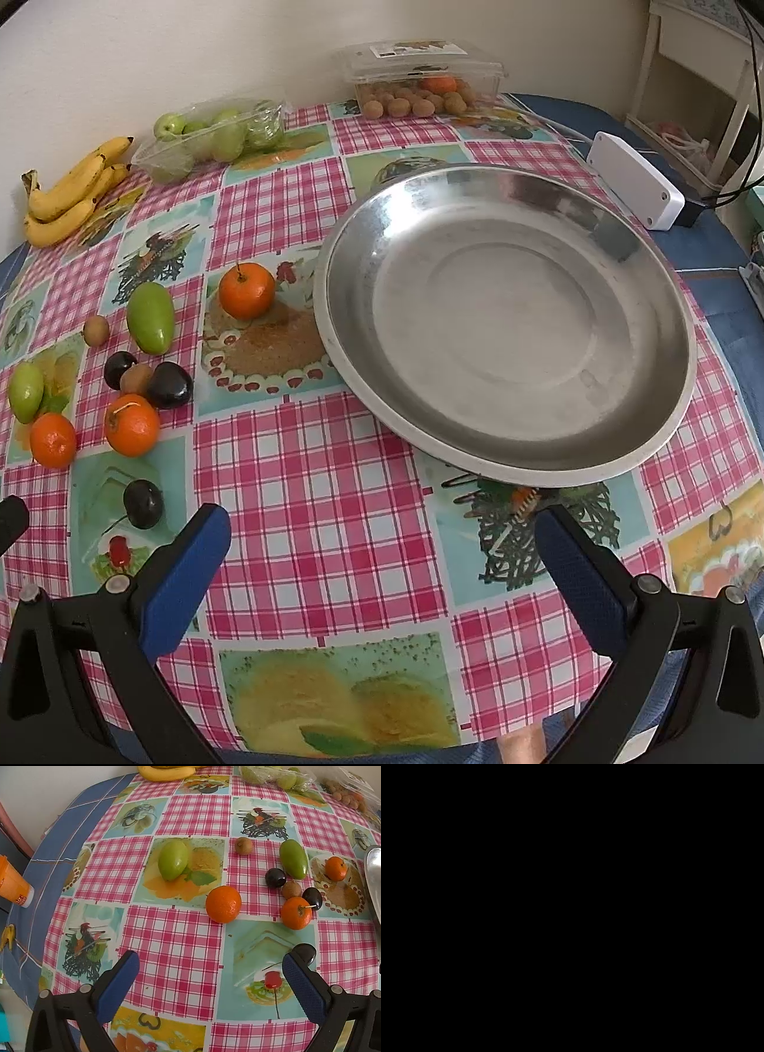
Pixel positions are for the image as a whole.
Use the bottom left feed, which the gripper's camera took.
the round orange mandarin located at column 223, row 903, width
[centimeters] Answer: roughly 3.6 cm
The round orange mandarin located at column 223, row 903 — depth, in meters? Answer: I'd estimate 0.167 m.
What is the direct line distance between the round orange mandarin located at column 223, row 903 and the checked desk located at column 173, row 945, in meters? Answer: Straight line: 0.073 m.
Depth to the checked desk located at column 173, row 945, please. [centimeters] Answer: Looks like 18.3 cm.
